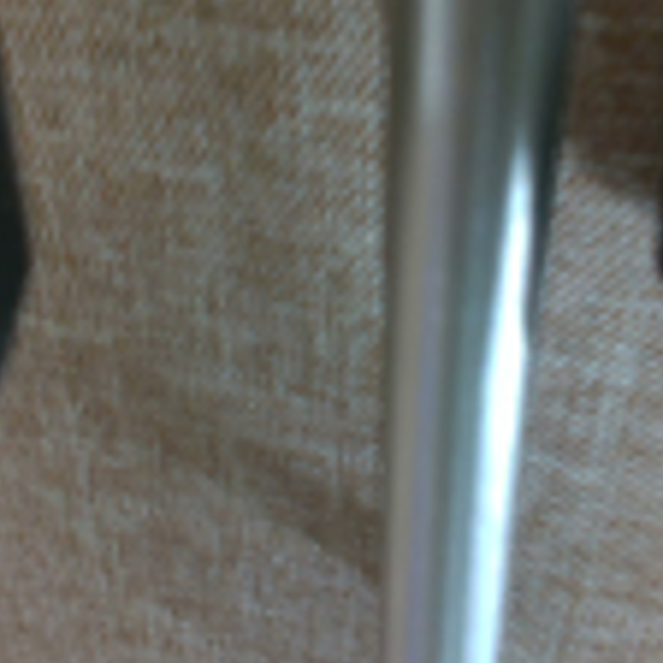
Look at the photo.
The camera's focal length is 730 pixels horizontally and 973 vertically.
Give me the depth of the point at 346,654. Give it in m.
0.118
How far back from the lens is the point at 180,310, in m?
0.094
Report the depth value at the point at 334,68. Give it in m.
0.075
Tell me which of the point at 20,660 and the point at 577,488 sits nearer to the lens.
point at 577,488
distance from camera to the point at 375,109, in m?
0.075
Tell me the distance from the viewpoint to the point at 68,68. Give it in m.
0.082
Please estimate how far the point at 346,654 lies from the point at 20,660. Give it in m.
0.068
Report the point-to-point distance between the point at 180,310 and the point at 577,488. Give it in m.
0.053
